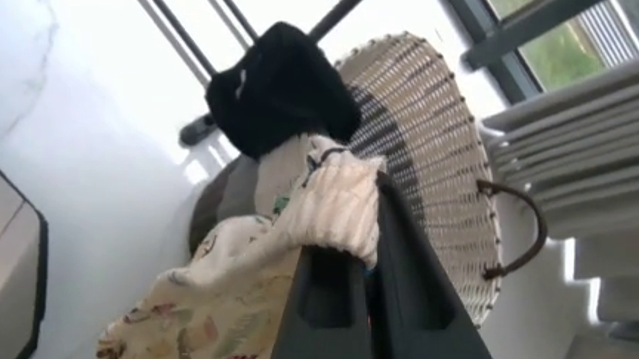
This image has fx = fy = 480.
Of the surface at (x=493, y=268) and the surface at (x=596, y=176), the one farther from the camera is the surface at (x=596, y=176).
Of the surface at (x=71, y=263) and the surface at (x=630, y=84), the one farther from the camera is the surface at (x=630, y=84).
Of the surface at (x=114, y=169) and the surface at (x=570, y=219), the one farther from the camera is the surface at (x=570, y=219).
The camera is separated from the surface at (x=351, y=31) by 1219mm.
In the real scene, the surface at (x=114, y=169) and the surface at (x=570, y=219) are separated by 1211mm, point to point.
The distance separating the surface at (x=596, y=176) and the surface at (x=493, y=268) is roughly 751mm.
